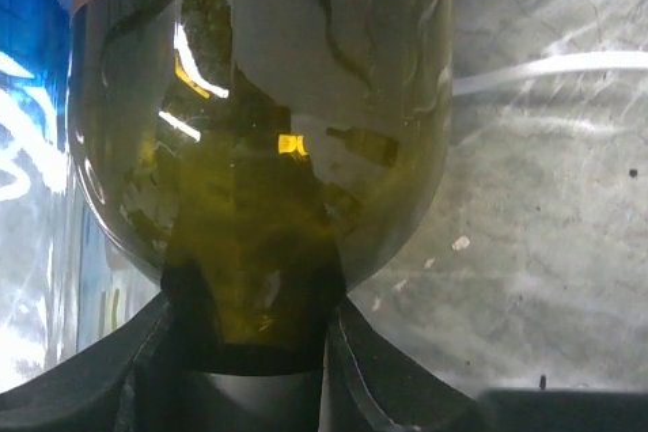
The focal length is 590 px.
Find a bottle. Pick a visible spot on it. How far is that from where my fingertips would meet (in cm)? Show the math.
Where the fingertips would meet: at (256, 295), depth ~ 14.9 cm
Bottle: at (262, 91), depth ~ 9.1 cm
Forward = object depth - fingertip depth = 9.1 - 14.9 = -5.8 cm
Right of the fingertips ~ 0.3 cm
Down from the fingertips ~ -3.9 cm
Total distance = sqrt(forward**2 + right**2 + down**2) = sqrt((-5.8)**2 + 0.3**2 + (-3.9)**2) = 7.0 cm
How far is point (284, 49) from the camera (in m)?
0.090
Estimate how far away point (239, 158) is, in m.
0.093
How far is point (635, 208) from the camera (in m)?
0.153
